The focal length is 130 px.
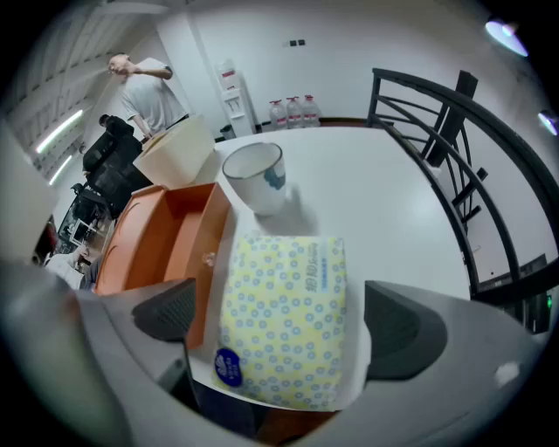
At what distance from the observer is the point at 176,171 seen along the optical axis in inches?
9.99

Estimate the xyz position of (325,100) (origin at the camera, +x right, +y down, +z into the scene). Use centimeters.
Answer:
(70.5, -184.9, 155.5)

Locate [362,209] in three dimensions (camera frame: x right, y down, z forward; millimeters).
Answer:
(133, -17, 193)

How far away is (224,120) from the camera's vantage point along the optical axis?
1806 mm

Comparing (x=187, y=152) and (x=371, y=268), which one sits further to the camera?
(x=187, y=152)

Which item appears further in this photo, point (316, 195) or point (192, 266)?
point (316, 195)

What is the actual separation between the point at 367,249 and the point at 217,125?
2.683 meters

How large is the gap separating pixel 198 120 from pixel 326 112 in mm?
2269

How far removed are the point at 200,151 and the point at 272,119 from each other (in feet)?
6.703

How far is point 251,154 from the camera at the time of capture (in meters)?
0.183

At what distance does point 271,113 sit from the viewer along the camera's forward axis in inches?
67.55

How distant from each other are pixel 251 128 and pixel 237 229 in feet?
7.222

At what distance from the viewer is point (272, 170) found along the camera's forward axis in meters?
0.144

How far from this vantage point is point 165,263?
0.185 metres

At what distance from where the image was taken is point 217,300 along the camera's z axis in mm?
157

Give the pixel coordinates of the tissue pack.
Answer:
(284, 313)

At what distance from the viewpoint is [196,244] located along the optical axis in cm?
14.8
